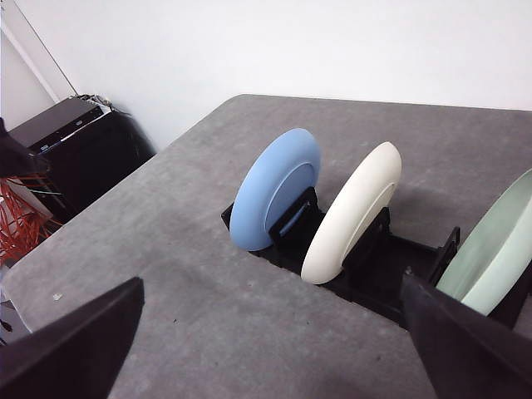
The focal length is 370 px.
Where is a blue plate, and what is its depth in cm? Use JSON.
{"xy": [285, 169], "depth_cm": 48.7}
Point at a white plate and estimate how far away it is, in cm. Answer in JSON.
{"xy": [366, 193], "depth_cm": 38.4}
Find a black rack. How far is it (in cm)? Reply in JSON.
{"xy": [376, 265], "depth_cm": 51.5}
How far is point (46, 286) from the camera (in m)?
0.724
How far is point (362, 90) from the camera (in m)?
0.864
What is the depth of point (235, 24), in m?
0.970
